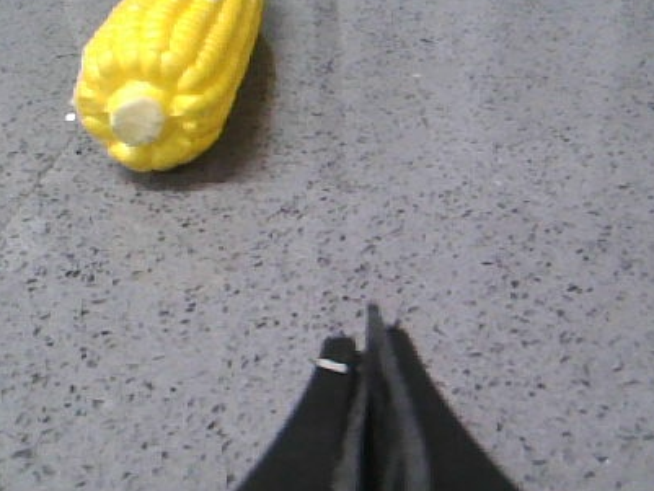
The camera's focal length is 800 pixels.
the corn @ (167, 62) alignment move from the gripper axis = left: 5.9 cm and up: 1.9 cm
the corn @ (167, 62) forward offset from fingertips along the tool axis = 13.3 cm
